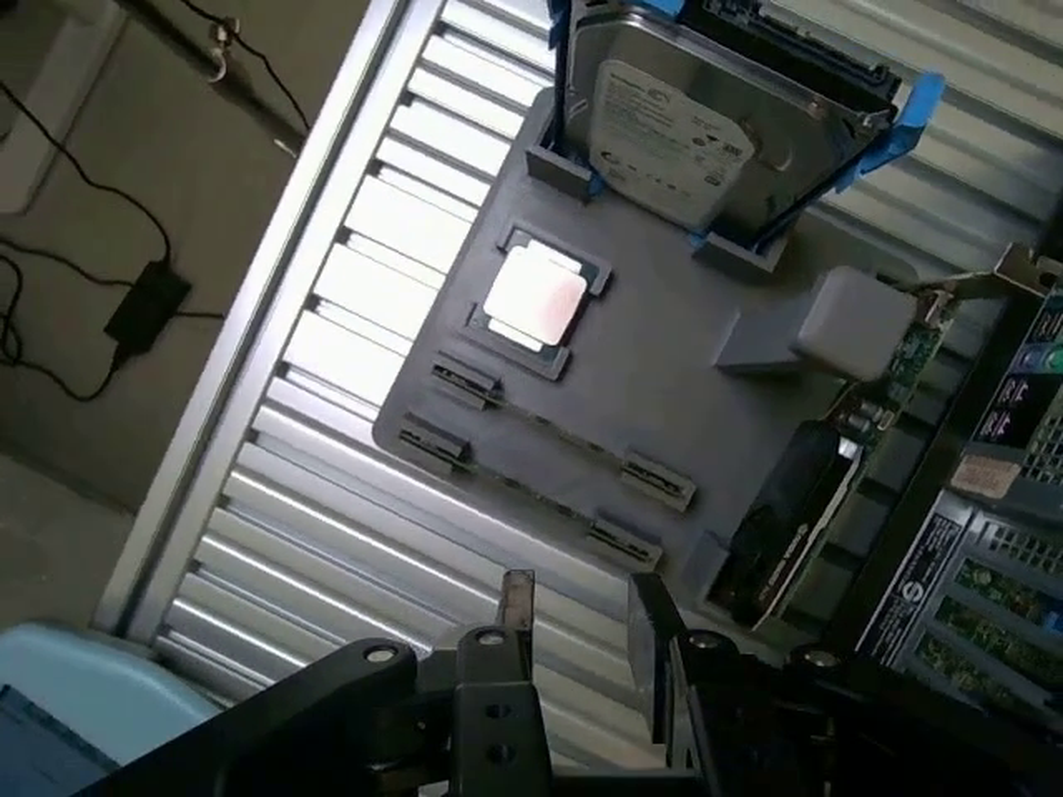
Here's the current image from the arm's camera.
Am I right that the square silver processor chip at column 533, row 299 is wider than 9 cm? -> No.
